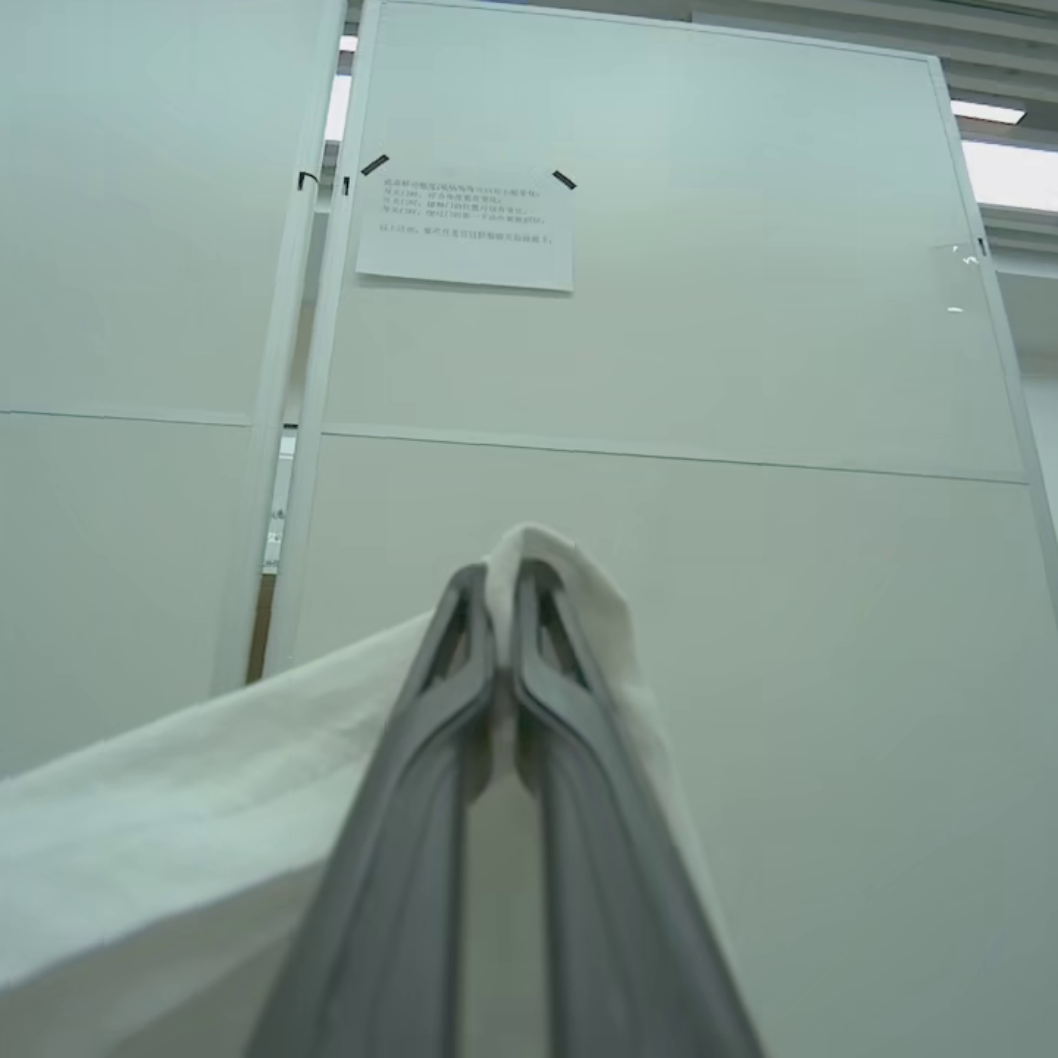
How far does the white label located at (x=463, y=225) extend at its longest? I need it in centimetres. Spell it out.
thirty centimetres
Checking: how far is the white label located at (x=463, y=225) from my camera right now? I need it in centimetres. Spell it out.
one hundred two centimetres
